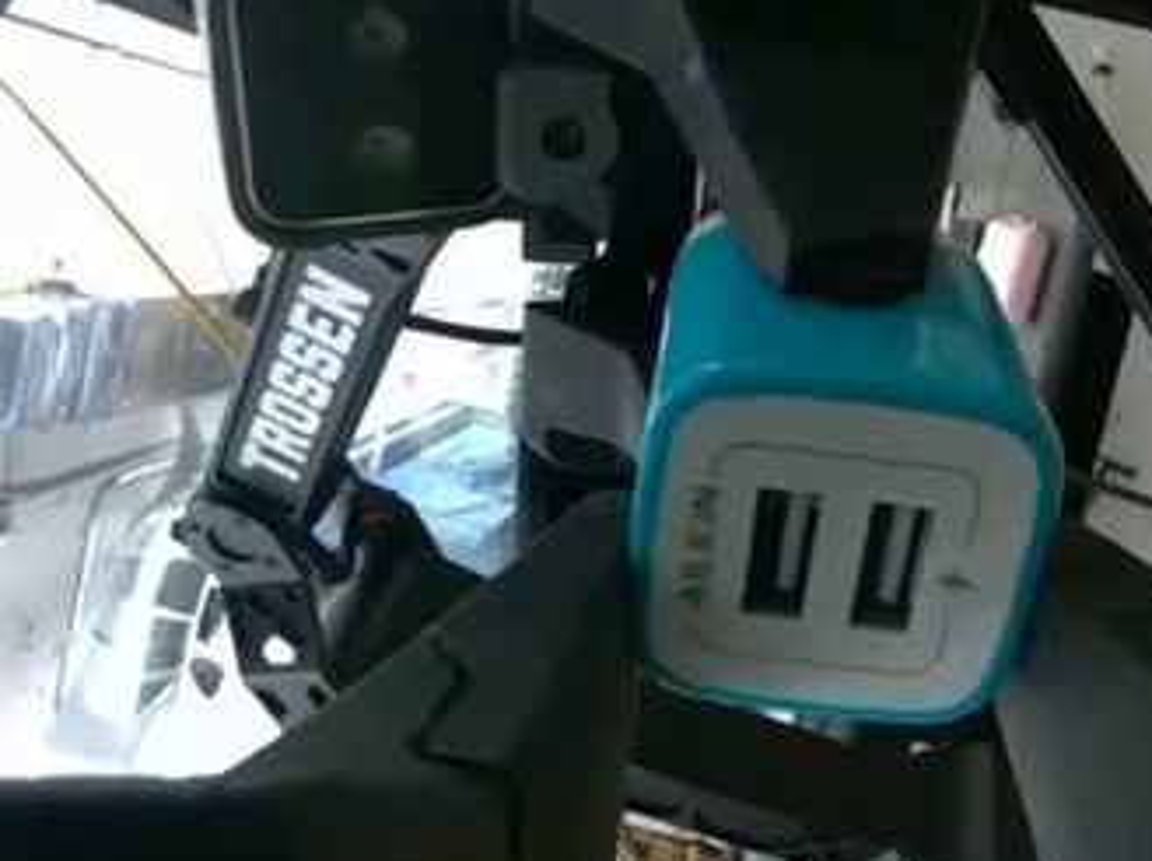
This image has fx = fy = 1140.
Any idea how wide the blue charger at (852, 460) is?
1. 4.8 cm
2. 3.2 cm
2

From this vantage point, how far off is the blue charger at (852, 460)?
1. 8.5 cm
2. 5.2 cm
1

